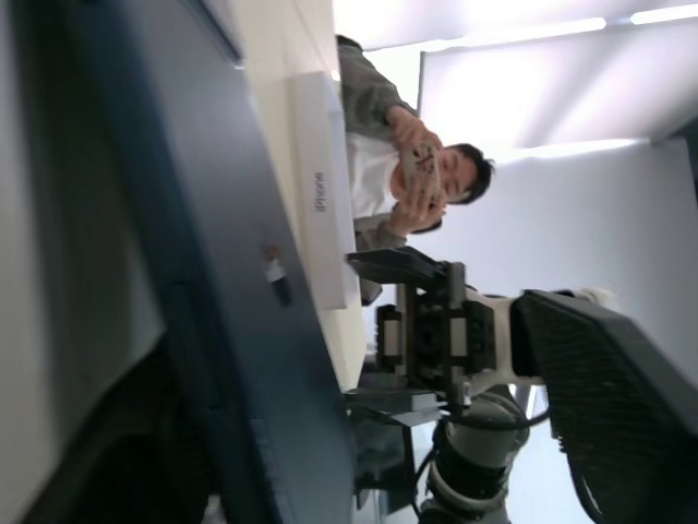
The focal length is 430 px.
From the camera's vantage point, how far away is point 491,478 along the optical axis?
0.34 m

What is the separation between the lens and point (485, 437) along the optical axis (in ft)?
1.05

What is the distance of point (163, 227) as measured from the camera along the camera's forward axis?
0.06 meters

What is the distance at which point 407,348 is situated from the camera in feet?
0.84

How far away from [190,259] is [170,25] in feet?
0.17

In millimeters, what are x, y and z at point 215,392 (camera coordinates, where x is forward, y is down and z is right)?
(65, 19, -20)

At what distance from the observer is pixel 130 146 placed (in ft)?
0.21

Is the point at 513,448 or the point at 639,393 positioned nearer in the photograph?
the point at 639,393

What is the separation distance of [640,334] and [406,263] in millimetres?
157

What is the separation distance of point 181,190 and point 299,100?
39.1 centimetres

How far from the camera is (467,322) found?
238 mm

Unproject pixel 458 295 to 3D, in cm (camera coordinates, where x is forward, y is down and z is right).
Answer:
(24.6, 1.7, 6.3)

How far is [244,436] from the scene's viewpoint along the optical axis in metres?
0.07

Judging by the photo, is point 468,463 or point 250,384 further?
point 468,463

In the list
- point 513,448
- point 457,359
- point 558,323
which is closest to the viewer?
point 558,323

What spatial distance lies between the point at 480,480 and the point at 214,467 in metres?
0.33

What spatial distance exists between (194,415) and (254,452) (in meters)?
0.01

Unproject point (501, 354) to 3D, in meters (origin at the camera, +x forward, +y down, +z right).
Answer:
(0.241, 0.050, 0.086)

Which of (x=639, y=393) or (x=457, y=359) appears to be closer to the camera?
(x=639, y=393)

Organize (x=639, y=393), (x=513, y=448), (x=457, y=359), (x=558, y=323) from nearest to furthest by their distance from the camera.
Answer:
(x=639, y=393)
(x=558, y=323)
(x=457, y=359)
(x=513, y=448)

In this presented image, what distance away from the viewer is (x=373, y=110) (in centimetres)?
92.3

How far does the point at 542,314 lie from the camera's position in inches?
3.55

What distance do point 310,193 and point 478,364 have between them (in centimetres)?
25.6
